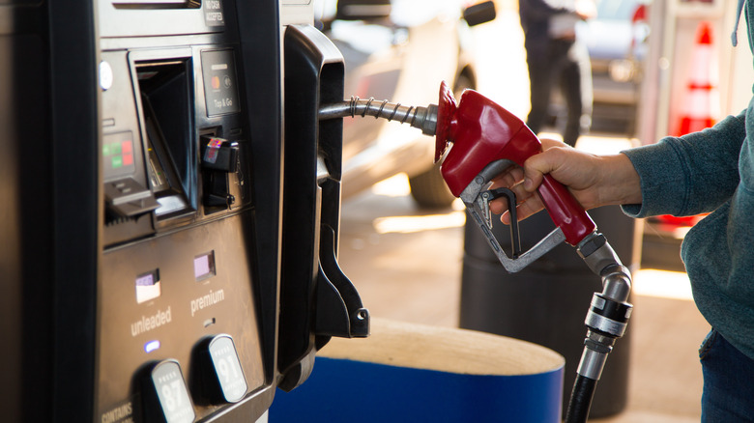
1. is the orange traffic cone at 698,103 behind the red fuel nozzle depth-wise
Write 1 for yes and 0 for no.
1
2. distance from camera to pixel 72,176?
Close to 155 cm.
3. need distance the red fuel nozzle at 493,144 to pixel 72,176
57 cm or so.
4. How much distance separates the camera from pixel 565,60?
Roughly 516 cm.
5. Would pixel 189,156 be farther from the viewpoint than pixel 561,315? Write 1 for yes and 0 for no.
0
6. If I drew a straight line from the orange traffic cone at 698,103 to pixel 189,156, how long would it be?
My estimate is 308 cm.
